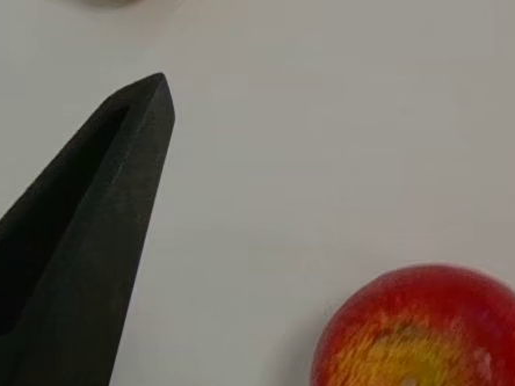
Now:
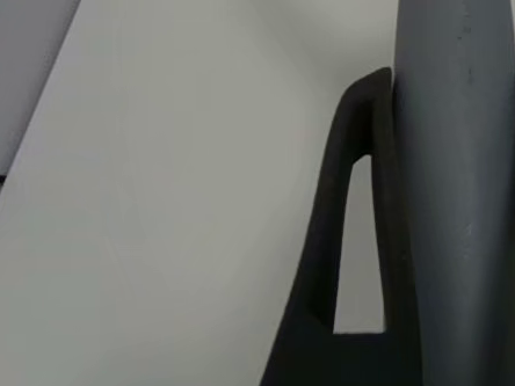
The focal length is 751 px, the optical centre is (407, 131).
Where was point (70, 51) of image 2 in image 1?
out of view
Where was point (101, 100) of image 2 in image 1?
out of view
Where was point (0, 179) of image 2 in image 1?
out of view
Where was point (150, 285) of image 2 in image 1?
out of view
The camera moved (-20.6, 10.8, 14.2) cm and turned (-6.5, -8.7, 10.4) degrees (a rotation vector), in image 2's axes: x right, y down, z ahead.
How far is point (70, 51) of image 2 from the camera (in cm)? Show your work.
Match in image 1: out of view, so can't triangulate
Estimated depth ~ 24.6 cm
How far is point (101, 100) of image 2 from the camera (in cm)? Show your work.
Match in image 1: out of view, so can't triangulate
Estimated depth ~ 23.9 cm
